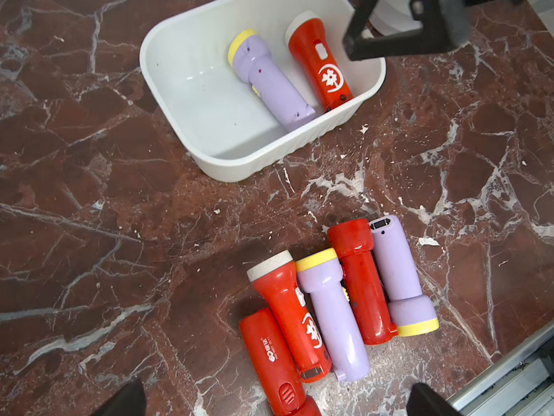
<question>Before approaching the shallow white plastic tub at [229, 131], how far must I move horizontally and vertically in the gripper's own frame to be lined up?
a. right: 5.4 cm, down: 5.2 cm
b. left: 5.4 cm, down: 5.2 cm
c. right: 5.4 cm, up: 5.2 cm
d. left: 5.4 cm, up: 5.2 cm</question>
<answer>d</answer>
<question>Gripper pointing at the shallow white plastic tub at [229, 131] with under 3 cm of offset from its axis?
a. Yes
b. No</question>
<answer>b</answer>
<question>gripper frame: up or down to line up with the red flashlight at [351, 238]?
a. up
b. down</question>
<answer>b</answer>
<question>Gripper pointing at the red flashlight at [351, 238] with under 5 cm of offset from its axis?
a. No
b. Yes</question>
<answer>a</answer>
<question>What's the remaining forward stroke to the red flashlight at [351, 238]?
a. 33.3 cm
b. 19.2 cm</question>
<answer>b</answer>
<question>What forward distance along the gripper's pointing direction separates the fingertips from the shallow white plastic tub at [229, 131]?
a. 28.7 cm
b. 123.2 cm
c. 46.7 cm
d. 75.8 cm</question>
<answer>a</answer>
